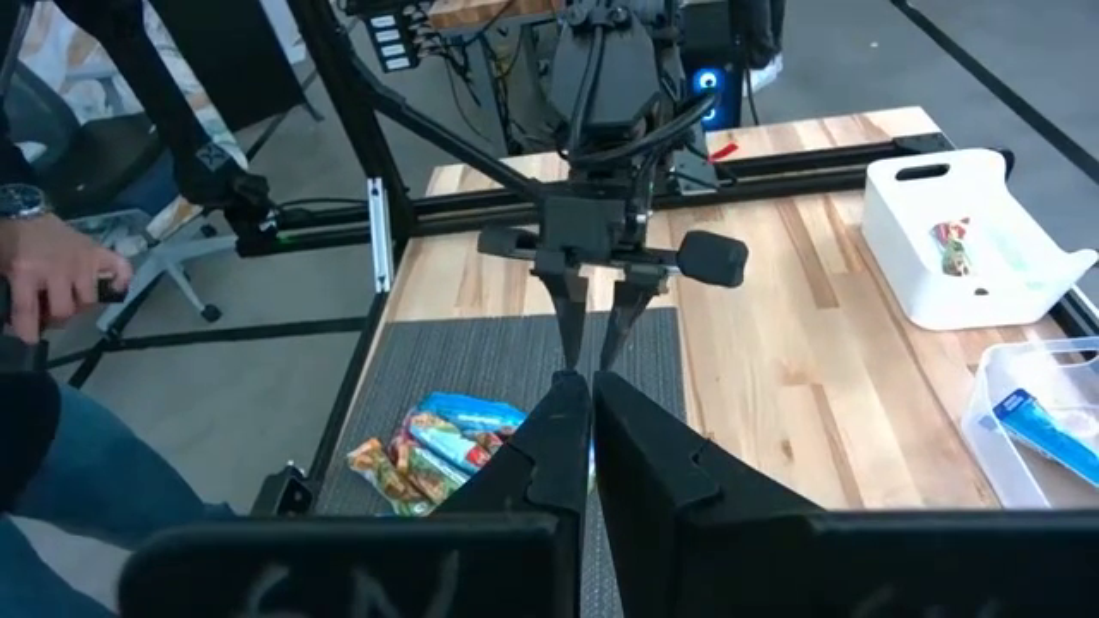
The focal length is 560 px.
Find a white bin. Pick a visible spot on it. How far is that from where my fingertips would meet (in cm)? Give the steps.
Where the fingertips would meet: at (600, 401), depth ≈ 10.9 cm
White bin: at (929, 189), depth ≈ 63.3 cm
Ahead = object depth − fingertip depth = 63.3 − 10.9 = 52.4 cm
Right of the fingertips ≈ 42.8 cm
Down from the fingertips ≈ -15.1 cm
Straight-line distance = √(ahead² + right² + down²) = √(52.4² + 42.8² + (-15.1)²) = 69.3 cm
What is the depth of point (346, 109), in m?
0.674
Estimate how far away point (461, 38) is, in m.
1.644
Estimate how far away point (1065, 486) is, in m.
0.431
